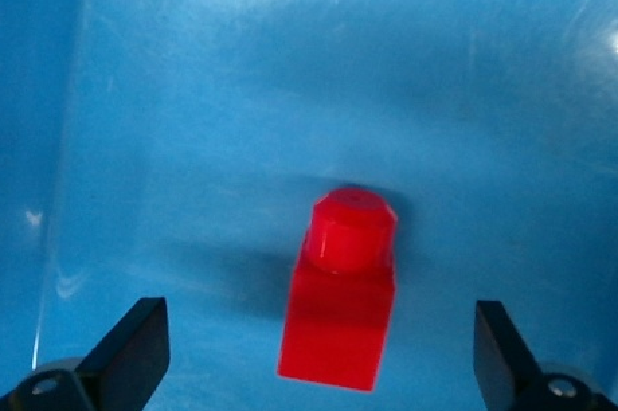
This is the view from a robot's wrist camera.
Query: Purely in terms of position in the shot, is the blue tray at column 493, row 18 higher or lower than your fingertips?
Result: higher
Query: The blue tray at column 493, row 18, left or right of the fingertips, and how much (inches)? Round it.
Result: 2 in right
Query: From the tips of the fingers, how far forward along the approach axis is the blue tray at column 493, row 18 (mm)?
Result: approximately 7 mm
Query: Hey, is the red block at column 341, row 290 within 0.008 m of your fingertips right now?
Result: no
